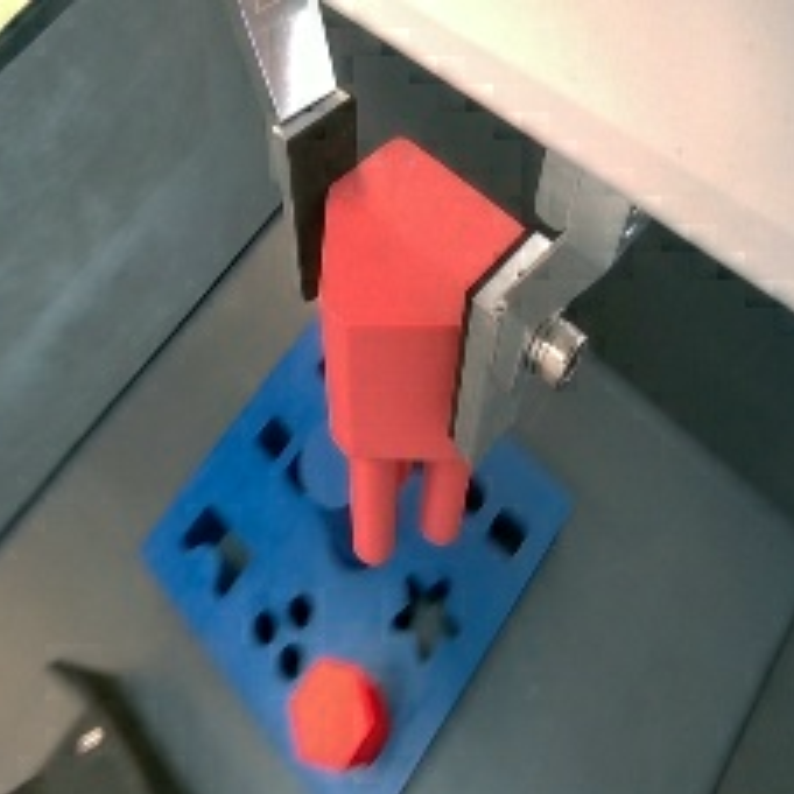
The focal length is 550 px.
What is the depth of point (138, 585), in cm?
45.5
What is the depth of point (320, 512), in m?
0.315
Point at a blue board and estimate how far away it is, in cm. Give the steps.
Pixel: (257, 554)
Endpoints: (180, 493), (469, 671)
Apparent span = sqrt((469 - 180)^2 + (671 - 493)^2) = 339 px
Actual span ≈ 23.5 cm
Depth = focal length * actual span / apparent span = 550 * 23.5 / 339 = 38.1 cm
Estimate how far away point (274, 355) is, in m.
0.505
